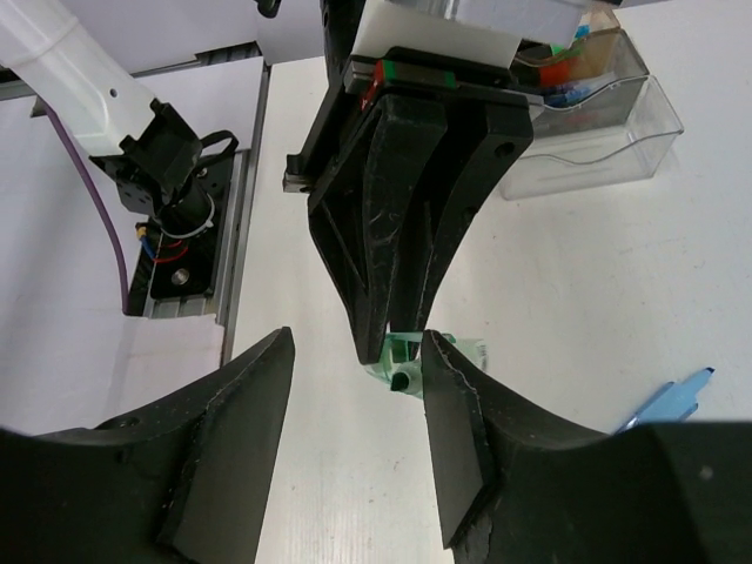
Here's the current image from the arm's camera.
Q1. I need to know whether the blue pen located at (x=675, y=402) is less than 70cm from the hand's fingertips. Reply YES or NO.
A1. YES

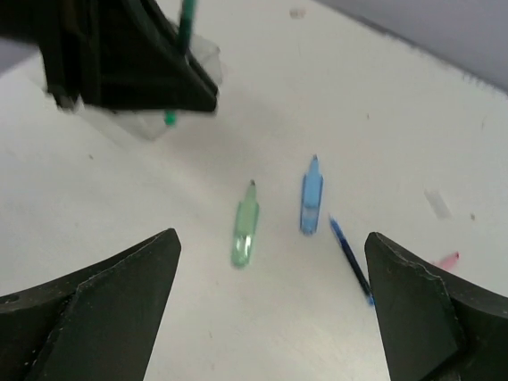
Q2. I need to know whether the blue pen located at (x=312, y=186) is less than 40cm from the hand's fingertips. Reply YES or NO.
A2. YES

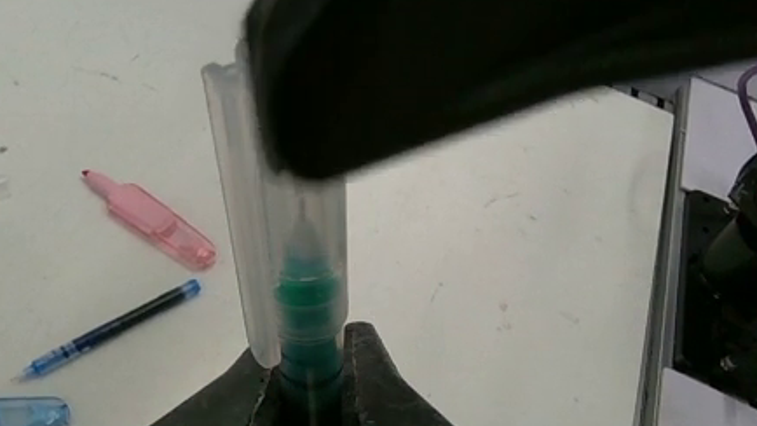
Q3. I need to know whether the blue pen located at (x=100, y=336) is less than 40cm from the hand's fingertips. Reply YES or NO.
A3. YES

